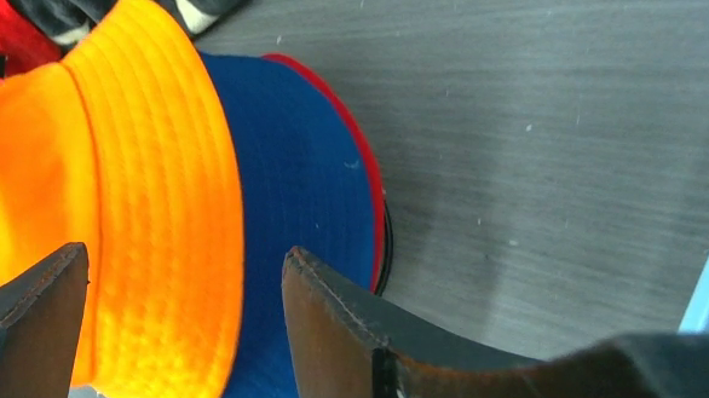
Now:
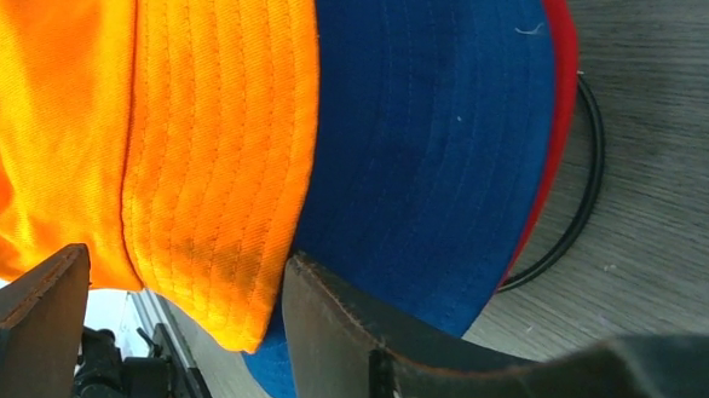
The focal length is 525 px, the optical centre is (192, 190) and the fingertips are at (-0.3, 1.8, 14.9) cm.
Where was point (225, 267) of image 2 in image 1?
[188, 358]
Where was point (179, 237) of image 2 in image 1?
[148, 340]
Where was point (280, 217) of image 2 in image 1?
[227, 318]
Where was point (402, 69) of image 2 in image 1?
[276, 192]
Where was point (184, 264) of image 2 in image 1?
[150, 360]
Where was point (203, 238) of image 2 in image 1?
[169, 338]
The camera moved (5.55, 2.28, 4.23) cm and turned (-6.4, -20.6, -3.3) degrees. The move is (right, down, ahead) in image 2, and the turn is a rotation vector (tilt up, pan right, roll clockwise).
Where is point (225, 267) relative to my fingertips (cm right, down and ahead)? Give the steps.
Same point in image 1: (188, 358)
Lens distortion: small
Corrected for the turn = (188, 358) rotated by (6.4, 20.6, 3.3) degrees = (373, 308)
Disparity in x = 373 - 225 = 148 px
Pixels from centre = 373 - 192 = 181 px
Depth = (focal length * move right - pixels from centre * move ahead) / disparity = (525 * 5.55 - 181 * 4.23) / 148 = (2913.75 - 765.63) / 148 = 2148.12 / 148 = 14.5 cm
Right of the camera = (x - centre x) * depth / focal length = (225 - 192) * 14.5 / 525 = 0.9 cm
Down from the camera = (y - centre y) * depth / focal length = (267 - 190) * 14.5 / 525 = 2.1 cm
Offset = (right, down, depth) - fingertips = (0.9, 2.1, 14.5) - (-0.3, 1.8, 14.9) = (1.2, 0.3, -0.4) cm
Is that point where the fingertips would close? yes
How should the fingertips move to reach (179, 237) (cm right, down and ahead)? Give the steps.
Same point in image 1: (148, 340)
Lens distortion: small
Corrected for the turn = (148, 340) rotated by (6.4, 20.6, 3.3) degrees = (332, 284)
Disparity in x = 332 - 179 = 153 px
Pixels from centre = 332 - 192 = 140 px
Depth = (focal length * move right - pixels from centre * move ahead) / disparity = (525 * 5.55 - 140 * 4.23) / 153 = (2913.75 - 592.2) / 153 = 2321.55 / 153 = 15.2 cm
Right of the camera = (x - centre x) * depth / focal length = (179 - 192) * 15.2 / 525 = -0.4 cm
Down from the camera = (y - centre y) * depth / focal length = (237 - 190) * 15.2 / 525 = 1.4 cm
Offset = (right, down, depth) - fingertips = (-0.4, 1.4, 15.2) - (-0.3, 1.8, 14.9) = (-0.1, -0.4, 0.3) cm
Is that point where the fingertips would close? yes
